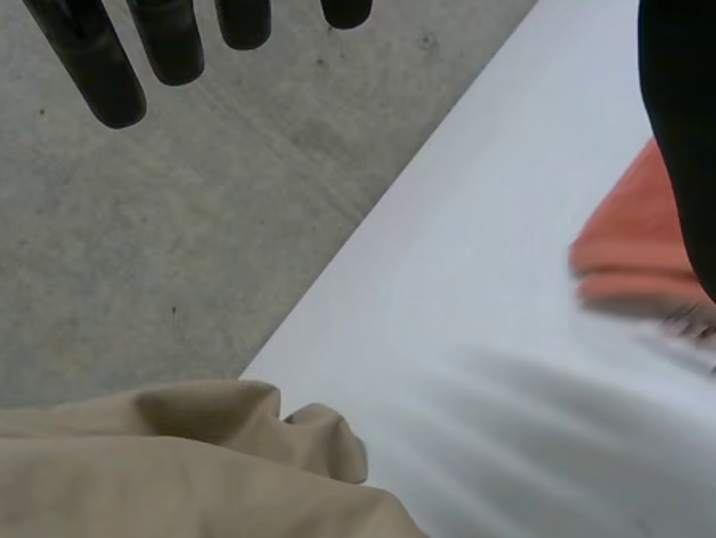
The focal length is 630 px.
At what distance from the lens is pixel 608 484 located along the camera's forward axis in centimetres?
23.3

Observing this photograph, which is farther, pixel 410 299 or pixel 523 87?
pixel 523 87

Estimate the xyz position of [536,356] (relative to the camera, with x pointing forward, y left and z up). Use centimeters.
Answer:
(31.2, -8.9, -4.4)

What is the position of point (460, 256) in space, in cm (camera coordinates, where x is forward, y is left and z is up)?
(45.0, -7.3, 0.9)

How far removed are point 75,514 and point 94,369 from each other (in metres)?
0.428

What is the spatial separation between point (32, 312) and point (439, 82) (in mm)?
510

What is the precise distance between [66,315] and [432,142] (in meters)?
0.431

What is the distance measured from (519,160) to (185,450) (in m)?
0.339

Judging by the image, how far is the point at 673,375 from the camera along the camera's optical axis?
245 mm

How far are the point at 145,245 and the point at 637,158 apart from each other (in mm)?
474

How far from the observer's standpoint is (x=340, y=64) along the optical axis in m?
0.702

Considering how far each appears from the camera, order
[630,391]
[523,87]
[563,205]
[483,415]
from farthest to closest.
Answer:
1. [523,87]
2. [563,205]
3. [483,415]
4. [630,391]

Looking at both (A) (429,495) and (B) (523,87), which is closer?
(A) (429,495)

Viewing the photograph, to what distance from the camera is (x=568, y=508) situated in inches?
9.36

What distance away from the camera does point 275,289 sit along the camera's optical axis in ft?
2.269

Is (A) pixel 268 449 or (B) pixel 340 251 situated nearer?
(A) pixel 268 449

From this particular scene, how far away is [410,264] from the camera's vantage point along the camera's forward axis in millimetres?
514

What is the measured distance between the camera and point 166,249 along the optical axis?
2.127 ft

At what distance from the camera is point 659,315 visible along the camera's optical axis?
271mm

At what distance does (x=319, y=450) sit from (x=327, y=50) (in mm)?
499

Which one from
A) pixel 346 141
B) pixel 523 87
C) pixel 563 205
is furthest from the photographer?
pixel 346 141

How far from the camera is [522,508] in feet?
0.833

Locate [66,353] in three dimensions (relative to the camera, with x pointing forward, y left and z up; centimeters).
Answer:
(62.0, 28.8, -8.4)
